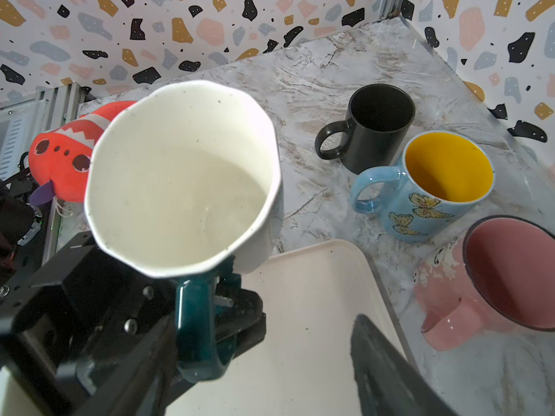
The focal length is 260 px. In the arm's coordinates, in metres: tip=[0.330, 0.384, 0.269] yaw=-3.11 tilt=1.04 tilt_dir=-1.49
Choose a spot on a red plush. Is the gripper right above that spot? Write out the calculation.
Red plush: at (65, 150)
Spot straight below the gripper: (278, 350)
Error right in the image ≈ -0.290 m
Error up in the image ≈ 0.226 m
Image right, in the arm's axes = (cos(yaw), sin(yaw)) = (cos(-3.11), sin(-3.11)) = (-1.000, -0.032)
Image up, in the arm's axes = (-sin(yaw), cos(yaw)) = (0.032, -1.000)
Move = error right · image right + error up · image up = -0.290 · (-1.000, -0.032) + 0.226 · (0.032, -1.000) = (0.297, -0.217) m
New position = tip + move = (0.330, 0.384) + (0.297, -0.217) = (0.627, 0.167) m
Distance to move = √(0.297² + (-0.217)²) = 0.368 m
Lined up (within 0.02 m)? 0.368 ≥ 0.02, so no
